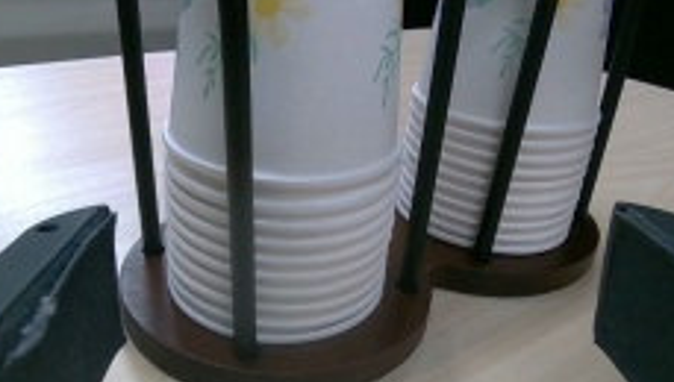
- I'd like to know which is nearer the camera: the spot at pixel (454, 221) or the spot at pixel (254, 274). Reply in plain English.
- That would be the spot at pixel (254, 274).
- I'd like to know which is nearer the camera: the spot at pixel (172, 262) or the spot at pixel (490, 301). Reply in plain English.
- That would be the spot at pixel (172, 262).
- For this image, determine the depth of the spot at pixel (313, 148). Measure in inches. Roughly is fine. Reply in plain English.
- Roughly 6 inches from the viewpoint.
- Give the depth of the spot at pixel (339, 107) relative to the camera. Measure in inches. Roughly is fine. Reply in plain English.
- The camera is 6 inches from the spot at pixel (339, 107).
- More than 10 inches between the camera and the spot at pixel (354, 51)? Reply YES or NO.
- NO
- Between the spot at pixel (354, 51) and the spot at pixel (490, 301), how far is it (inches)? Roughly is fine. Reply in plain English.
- They're about 5 inches apart.
